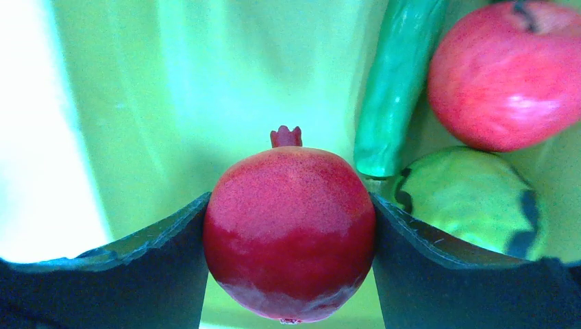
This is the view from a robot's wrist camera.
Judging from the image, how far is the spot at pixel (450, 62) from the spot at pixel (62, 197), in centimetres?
The Euclidean distance from the spot at pixel (450, 62) to the spot at pixel (62, 197) measures 29.8 cm.
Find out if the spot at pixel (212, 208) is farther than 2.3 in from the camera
yes
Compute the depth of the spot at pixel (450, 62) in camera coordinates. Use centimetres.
In camera coordinates, the spot at pixel (450, 62) has a depth of 14.8 cm.
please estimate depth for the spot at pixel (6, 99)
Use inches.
Relative to the camera, the spot at pixel (6, 99) sits at a depth of 8.9 in.
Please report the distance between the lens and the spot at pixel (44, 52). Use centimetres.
From the lens, the spot at pixel (44, 52) is about 21.6 cm away.
